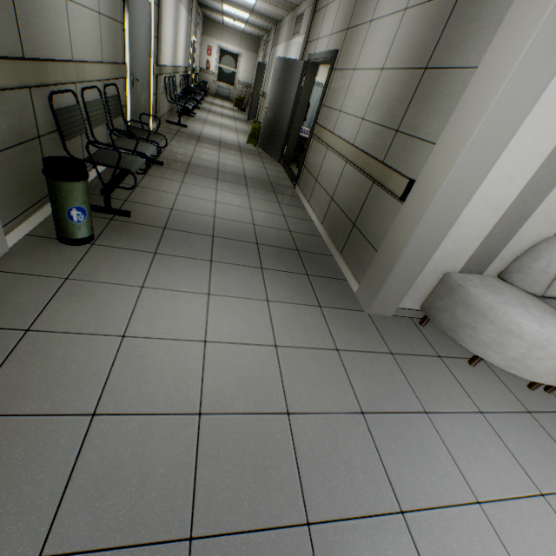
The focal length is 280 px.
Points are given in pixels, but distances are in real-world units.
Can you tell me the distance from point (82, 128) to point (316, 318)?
9.85 ft

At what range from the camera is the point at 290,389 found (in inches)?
69.3

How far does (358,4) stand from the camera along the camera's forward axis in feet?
12.4

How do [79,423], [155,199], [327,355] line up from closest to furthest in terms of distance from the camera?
[79,423]
[327,355]
[155,199]

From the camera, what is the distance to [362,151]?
307cm

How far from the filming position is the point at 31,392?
53.4 inches

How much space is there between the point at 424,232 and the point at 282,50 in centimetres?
923

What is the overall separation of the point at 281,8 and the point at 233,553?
11.1m

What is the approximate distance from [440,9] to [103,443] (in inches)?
149

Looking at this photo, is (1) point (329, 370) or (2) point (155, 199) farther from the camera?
(2) point (155, 199)

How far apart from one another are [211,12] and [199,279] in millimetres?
15277

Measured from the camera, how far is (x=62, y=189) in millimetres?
2041

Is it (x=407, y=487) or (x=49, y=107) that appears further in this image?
(x=49, y=107)

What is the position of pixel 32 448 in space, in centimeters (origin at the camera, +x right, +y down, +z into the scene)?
(-105, 73, 118)

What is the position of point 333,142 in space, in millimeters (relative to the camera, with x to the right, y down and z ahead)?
(768, -1881, 3871)

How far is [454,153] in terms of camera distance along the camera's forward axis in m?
1.92

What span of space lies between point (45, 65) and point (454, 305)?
3845 millimetres

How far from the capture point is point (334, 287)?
9.45ft

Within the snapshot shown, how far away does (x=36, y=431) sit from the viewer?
48.7 inches

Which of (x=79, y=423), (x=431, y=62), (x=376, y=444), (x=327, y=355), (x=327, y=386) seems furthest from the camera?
(x=431, y=62)

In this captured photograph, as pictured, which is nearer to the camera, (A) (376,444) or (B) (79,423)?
(B) (79,423)

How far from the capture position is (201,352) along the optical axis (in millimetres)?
1806

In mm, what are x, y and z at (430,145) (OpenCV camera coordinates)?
(1196, -1040, 2182)
